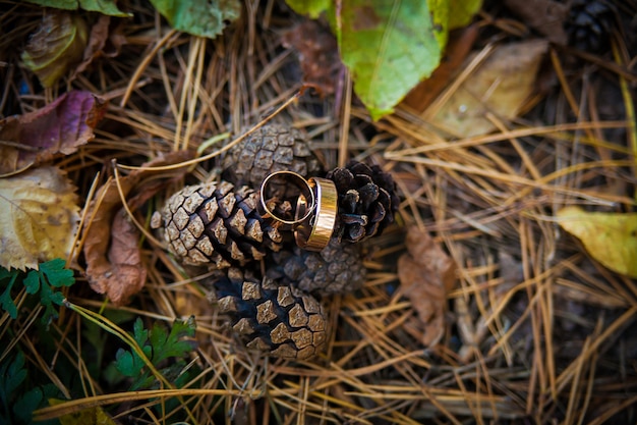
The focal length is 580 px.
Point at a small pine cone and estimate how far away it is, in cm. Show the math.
Position in the image: (216, 225)
Edges: (153, 216), (281, 235)
Span in the image = √((281 − 153)² + (235 − 216)²) = 129 px
Real span ≈ 4.3 cm
Depth = focal length × real span ÷ span in the image = 580 × 4.3 ÷ 129 = 19.3 cm
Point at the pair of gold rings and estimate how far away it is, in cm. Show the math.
Position in the image: (306, 209)
Edges: (278, 171), (329, 241)
Span in the image = √((329 − 278)² + (241 − 171)²) = 87 px
Real span ≈ 2.8 cm
Depth = focal length × real span ÷ span in the image = 580 × 2.8 ÷ 87 = 18.7 cm
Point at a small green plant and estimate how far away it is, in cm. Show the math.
Position in the image: (158, 354)
Edges: (124, 375), (194, 329)
Span in the image = √((194 − 124)² + (375 − 329)²) = 84 px
Real span ≈ 2.8 cm
Depth = focal length × real span ÷ span in the image = 580 × 2.8 ÷ 84 = 19.3 cm
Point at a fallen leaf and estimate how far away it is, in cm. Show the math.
Position in the image: (120, 230)
Edges: (100, 291), (155, 159)
Span in the image = √((155 − 100)² + (291 − 159)²) = 143 px
Real span ≈ 5.2 cm
Depth = focal length × real span ÷ span in the image = 580 × 5.2 ÷ 143 = 21.1 cm
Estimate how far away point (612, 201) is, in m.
0.245
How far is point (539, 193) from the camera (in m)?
0.244
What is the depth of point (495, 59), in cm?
24.5
